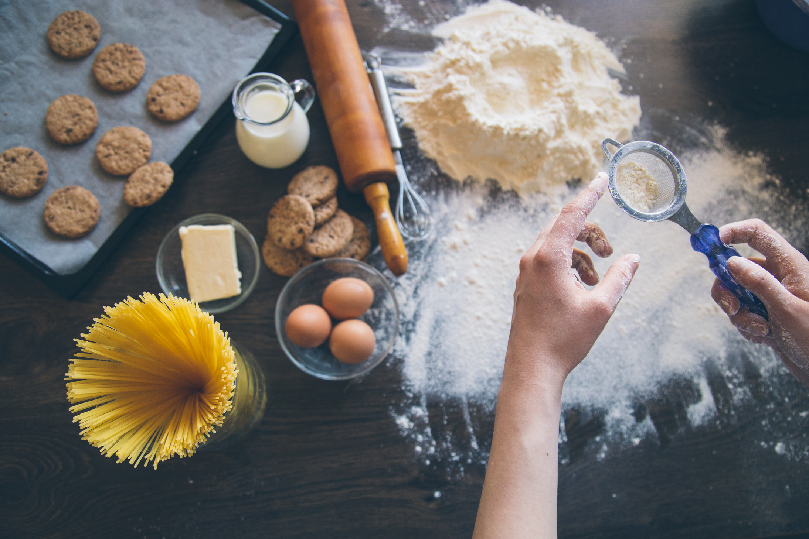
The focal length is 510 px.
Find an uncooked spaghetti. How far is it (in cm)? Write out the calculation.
Pixel: (151, 378)
Opposite edges: (93, 444), (208, 313)
Span in pixels = √((208 - 93)² + (444 - 313)²) = 174 px
True span ≈ 12.9 cm
Depth = focal length · true span / span in pixels = 510 · 12.9 / 174 = 37.8 cm
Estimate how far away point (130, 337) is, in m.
0.374
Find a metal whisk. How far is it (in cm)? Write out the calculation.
Pixel: (407, 195)
Opposite edges: (371, 54), (420, 238)
Span in pixels = √((420 - 371)² + (238 - 54)²) = 190 px
True span ≈ 20.5 cm
Depth = focal length · true span / span in pixels = 510 · 20.5 / 190 = 55.0 cm
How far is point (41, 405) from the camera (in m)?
0.494
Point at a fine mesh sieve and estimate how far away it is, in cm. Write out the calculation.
Pixel: (669, 204)
Opposite edges: (608, 138), (768, 319)
Span in pixels = √((768 - 608)² + (319 - 138)²) = 242 px
True span ≈ 20.1 cm
Depth = focal length · true span / span in pixels = 510 · 20.1 / 242 = 42.4 cm
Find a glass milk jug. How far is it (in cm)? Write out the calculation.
Pixel: (272, 119)
Opposite edges: (267, 73), (276, 167)
Span in pixels = √((276 - 267)² + (167 - 73)²) = 94 px
True span ≈ 9.4 cm
Depth = focal length · true span / span in pixels = 510 · 9.4 / 94 = 51.0 cm
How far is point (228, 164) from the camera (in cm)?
54.0
